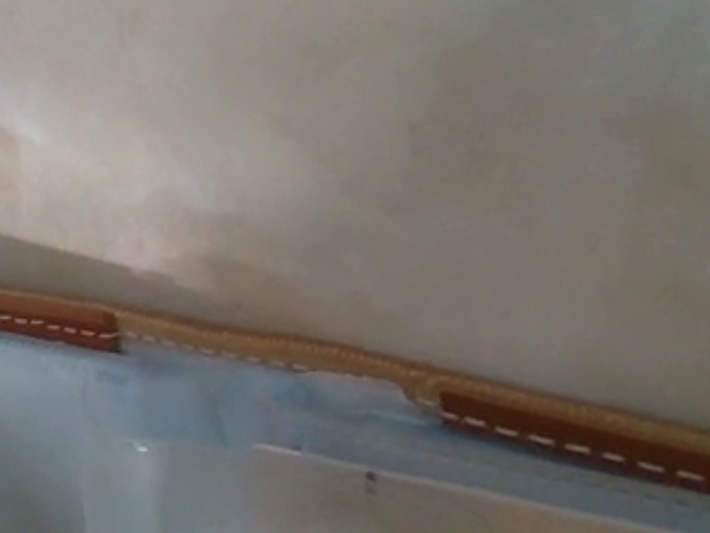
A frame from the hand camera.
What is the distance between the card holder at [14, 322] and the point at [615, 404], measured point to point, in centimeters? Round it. 8cm
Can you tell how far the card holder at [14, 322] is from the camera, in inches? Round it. 5in
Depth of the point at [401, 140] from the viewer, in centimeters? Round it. 8cm
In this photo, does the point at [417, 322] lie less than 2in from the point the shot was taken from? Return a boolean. false
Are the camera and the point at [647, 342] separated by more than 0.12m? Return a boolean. false
